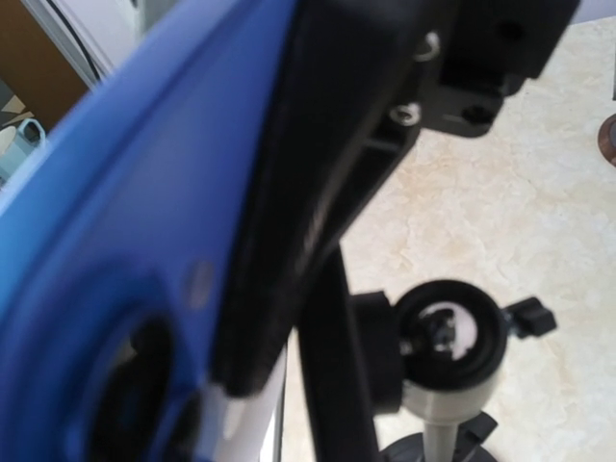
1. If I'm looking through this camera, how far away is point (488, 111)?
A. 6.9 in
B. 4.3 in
B. 4.3 in
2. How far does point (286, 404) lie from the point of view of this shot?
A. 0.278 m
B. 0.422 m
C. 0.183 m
B. 0.422 m
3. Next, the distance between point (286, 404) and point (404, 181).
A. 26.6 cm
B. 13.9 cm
A. 26.6 cm
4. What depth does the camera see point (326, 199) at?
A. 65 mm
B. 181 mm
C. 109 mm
A. 65 mm
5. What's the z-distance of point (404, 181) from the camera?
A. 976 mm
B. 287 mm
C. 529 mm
C. 529 mm
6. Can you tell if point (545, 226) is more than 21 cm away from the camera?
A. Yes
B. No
A. Yes
